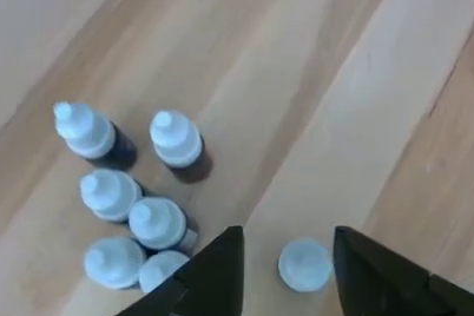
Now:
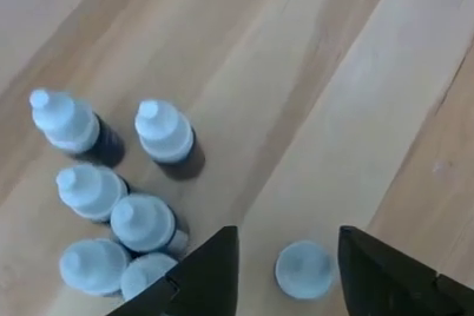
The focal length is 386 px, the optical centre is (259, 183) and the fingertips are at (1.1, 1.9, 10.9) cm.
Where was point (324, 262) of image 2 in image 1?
[323, 258]
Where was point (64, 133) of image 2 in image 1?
[84, 142]
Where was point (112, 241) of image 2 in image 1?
[130, 239]
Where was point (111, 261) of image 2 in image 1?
[130, 257]
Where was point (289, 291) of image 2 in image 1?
[291, 285]
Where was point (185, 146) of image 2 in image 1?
[195, 152]
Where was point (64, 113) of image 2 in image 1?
[85, 124]
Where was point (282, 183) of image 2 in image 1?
[285, 184]
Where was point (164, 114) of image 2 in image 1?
[176, 124]
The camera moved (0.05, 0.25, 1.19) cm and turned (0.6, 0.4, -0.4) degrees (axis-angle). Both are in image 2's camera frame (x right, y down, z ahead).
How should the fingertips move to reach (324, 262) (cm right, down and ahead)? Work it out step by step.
In image 1: (323, 258)
Lens distortion: small
Corrected for the turn = (323, 258) rotated by (-0.6, -0.4, 0.4) degrees = (320, 263)
Shift in x = 320 − 324 = -4 px, too small to triangulate
Depth ≈ 13.9 cm
Right of the camera = (x − centre x) × depth / focal length = (324 − 259) × 13.9 / 386 = 2.3 cm
Down from the camera = (y − centre y) × depth / focal length = (262 − 183) × 13.9 / 386 = 2.8 cm
From the fingertips = (right, down, depth) − fingertips = (2.3, 2.8, 13.9) − (1.1, 1.9, 10.9) = (1.2, 0.9, 3.0) cm
Would the fingertips close on that exact spot? no
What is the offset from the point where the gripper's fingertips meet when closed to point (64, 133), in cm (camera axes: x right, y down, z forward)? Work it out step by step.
In image 1: (84, 142)
Lens distortion: small
Corrected for the turn = (84, 142) rotated by (-0.6, -0.4, 0.4) degrees = (81, 145)
Shift in x = 81 − 64 = 17 px
Pixels from centre = 81 − 259 = -178 px
Depth = (focal length × move right − pixels from centre × move ahead) / shift = (386 × 0.05 − (-178) × 1.19) / 17 = (19.3 − (-211.82)) / 17 = 231.12 / 17 = 13.6 cm
Right of the camera = (x − centre x) × depth / focal length = (64 − 259) × 13.6 / 386 = -6.9 cm
Down from the camera = (y − centre y) × depth / focal length = (133 − 183) × 13.6 / 386 = -1.8 cm
From the fingertips = (right, down, depth) − fingertips = (-6.9, -1.8, 13.6) − (1.1, 1.9, 10.9) = (-8.0, -3.7, 2.7) cm
Would the fingertips close on that exact spot? no
